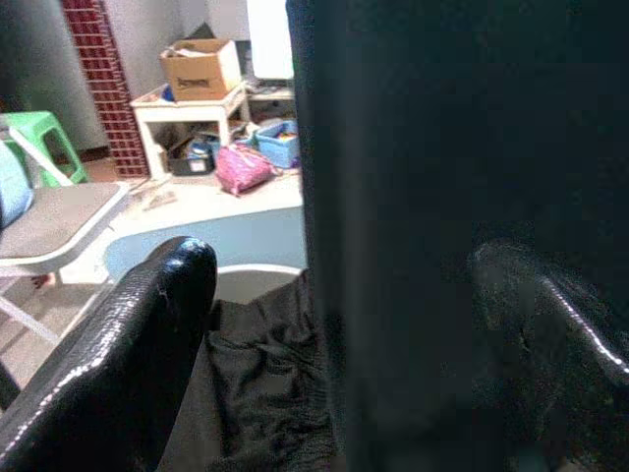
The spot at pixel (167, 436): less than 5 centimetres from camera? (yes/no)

No

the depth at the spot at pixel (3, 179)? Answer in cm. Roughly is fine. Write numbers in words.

Ninety-nine centimetres

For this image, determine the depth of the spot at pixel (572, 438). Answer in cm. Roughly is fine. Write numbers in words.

Six centimetres

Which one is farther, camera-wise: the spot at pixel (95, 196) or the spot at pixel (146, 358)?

The spot at pixel (95, 196)

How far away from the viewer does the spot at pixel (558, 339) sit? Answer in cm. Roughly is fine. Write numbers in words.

Seven centimetres

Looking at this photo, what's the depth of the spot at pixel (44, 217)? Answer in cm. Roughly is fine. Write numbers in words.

One hundred one centimetres

